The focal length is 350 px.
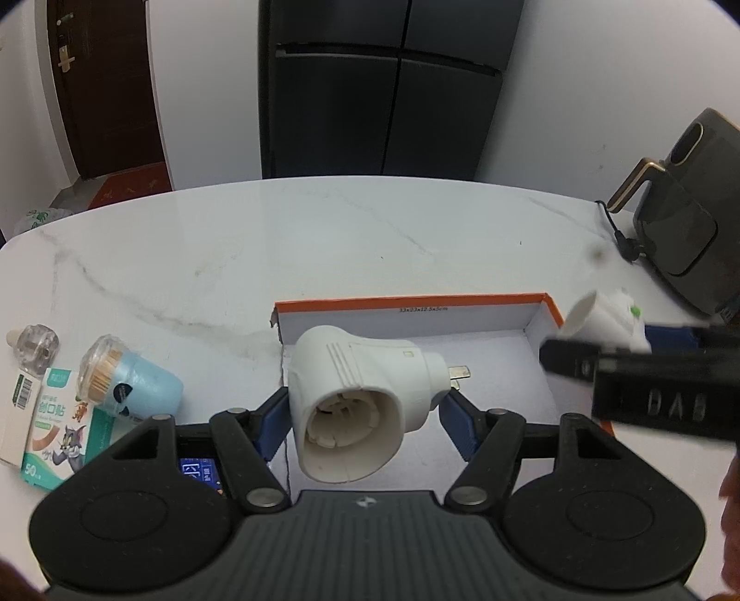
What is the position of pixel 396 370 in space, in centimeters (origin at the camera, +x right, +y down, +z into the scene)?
(0.8, 1.7, 11.0)

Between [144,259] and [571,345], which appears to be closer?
[571,345]

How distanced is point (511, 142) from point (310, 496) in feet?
4.438

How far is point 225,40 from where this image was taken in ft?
2.269

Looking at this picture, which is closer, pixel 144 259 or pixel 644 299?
pixel 144 259

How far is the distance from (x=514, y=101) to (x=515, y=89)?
1.94 inches

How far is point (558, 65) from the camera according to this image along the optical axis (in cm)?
74.2

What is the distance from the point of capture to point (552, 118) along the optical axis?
0.858 meters

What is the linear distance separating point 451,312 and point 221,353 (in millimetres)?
182

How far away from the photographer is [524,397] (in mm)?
257

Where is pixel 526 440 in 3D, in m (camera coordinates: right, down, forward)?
(0.046, 0.036, 0.090)

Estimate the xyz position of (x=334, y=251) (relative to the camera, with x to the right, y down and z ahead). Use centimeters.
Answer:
(-3.6, -6.6, 33.8)

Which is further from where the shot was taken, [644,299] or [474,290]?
[644,299]

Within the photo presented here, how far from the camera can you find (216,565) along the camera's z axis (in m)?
0.040

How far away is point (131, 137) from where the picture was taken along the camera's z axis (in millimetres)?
1463

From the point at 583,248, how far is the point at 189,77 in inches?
43.41

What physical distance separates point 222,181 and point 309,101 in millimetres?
414

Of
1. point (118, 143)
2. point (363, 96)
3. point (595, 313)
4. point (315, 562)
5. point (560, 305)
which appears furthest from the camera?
point (118, 143)

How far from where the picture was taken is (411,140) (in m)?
1.129

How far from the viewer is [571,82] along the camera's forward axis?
2.374 feet

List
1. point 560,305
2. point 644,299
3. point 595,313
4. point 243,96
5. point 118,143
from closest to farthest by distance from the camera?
1. point 595,313
2. point 560,305
3. point 644,299
4. point 243,96
5. point 118,143

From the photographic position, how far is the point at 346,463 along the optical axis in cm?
11.8

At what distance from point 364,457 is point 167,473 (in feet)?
0.243
